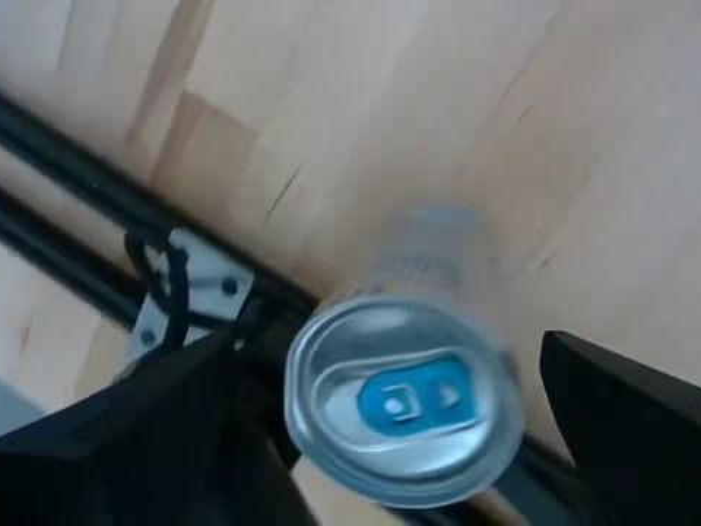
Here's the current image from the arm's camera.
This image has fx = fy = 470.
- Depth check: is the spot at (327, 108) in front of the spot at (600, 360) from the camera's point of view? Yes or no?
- no
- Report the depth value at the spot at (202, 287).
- 9 in
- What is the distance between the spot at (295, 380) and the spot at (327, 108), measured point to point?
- 6 in
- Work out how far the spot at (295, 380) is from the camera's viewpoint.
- 4 in
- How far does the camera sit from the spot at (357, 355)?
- 4 in
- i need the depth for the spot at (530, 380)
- 9 in
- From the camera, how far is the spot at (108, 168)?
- 10 in
